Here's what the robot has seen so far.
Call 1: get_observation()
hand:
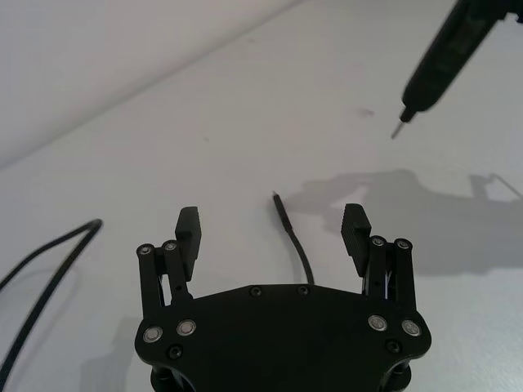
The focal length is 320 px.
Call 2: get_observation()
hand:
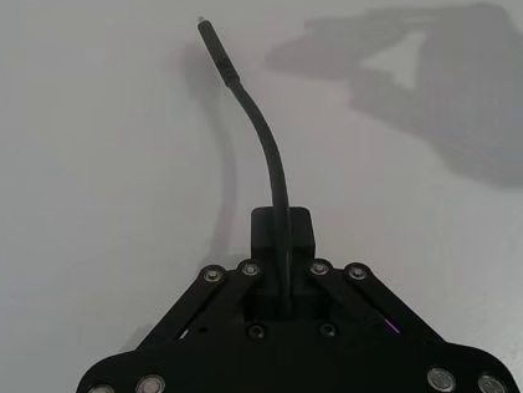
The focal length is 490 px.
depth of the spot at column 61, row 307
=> 17.6 cm.
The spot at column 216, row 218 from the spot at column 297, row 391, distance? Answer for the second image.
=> 9.4 cm.
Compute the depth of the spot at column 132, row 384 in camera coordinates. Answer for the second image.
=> 11.3 cm.
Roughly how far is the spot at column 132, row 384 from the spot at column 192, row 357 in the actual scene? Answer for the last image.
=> 1.5 cm.
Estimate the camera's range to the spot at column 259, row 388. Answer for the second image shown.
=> 11.4 cm.
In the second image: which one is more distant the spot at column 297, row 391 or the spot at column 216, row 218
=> The spot at column 216, row 218.
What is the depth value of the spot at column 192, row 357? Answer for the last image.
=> 12.1 cm.
